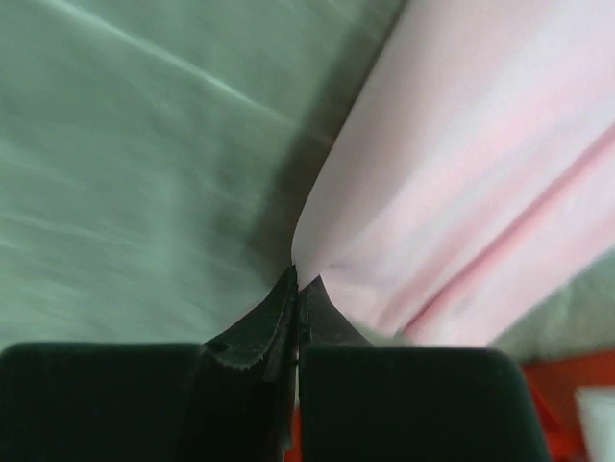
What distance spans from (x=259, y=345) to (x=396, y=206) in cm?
10.3

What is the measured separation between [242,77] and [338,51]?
0.034 meters

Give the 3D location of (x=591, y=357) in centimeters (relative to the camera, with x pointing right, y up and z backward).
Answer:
(25.1, -11.6, -33.8)

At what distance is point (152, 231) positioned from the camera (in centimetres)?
15.4

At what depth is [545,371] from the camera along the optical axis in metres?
0.318

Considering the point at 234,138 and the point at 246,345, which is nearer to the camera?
the point at 246,345

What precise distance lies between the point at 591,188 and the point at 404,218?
123 mm

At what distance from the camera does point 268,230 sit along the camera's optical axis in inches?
6.72

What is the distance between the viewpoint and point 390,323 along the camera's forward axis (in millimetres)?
232

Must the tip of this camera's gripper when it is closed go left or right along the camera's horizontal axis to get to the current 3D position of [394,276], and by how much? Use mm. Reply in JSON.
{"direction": "right", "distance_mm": 46}

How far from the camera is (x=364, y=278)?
0.612 feet

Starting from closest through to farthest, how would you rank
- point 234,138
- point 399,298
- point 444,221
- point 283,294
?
point 283,294 < point 234,138 < point 444,221 < point 399,298

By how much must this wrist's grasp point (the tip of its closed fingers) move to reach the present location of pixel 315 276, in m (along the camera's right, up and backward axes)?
(0.006, 0.002, 0.019)

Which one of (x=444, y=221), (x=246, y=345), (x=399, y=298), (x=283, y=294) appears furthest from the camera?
(x=399, y=298)

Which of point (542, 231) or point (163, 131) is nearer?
point (163, 131)

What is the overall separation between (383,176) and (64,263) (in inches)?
5.27

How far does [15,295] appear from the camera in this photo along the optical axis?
157 mm

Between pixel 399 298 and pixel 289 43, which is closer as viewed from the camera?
pixel 289 43

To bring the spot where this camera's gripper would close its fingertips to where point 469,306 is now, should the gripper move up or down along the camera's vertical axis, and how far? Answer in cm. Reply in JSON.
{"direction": "down", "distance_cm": 3.1}

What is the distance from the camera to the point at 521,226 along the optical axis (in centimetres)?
21.3

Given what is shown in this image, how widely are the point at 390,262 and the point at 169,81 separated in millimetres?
123

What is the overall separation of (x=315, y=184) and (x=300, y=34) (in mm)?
55

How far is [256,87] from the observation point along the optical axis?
128 mm

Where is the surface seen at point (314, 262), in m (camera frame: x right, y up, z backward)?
(0.000, -0.013, -0.151)

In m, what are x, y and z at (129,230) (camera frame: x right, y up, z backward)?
(-0.075, -0.001, -0.151)

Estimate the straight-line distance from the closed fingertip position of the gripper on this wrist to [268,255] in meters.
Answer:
0.036

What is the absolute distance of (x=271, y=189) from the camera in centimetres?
15.6
